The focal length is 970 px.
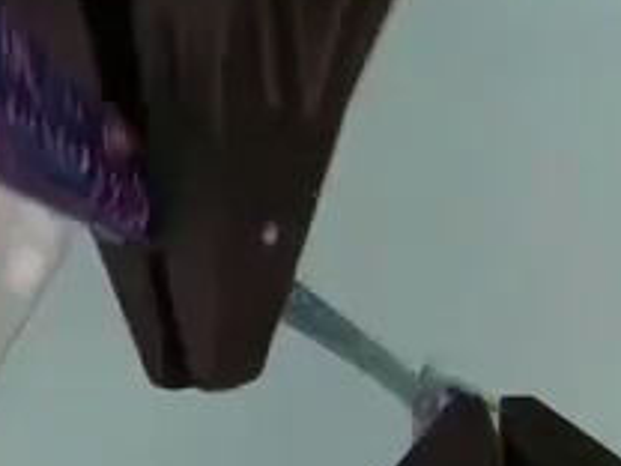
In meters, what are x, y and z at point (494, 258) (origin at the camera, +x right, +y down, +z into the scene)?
(0.064, 0.009, 0.329)

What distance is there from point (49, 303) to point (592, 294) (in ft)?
0.59

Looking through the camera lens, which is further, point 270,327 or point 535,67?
point 535,67

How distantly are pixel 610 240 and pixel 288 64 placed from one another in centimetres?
23.2

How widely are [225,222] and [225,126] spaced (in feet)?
0.04

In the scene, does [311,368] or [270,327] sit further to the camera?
[311,368]

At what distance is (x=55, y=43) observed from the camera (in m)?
0.13

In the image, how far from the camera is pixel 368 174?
0.34m

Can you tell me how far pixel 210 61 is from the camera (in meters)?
0.13

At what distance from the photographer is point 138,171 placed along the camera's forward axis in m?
0.14

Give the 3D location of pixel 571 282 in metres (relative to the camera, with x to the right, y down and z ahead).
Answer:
(0.090, 0.017, 0.327)

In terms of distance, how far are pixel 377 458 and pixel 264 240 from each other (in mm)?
176

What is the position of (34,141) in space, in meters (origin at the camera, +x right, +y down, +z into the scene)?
(-0.032, -0.011, 0.117)

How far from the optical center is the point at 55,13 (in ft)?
0.43

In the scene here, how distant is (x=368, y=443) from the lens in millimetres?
298

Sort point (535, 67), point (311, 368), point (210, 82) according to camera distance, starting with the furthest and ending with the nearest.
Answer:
point (535, 67) → point (311, 368) → point (210, 82)

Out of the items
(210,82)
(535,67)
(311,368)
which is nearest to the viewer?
(210,82)

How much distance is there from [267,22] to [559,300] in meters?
0.22

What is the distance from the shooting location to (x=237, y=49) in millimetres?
128

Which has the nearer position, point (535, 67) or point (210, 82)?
point (210, 82)

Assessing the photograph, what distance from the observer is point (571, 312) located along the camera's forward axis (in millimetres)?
322

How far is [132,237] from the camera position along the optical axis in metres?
0.14

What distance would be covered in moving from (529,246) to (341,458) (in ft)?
0.33
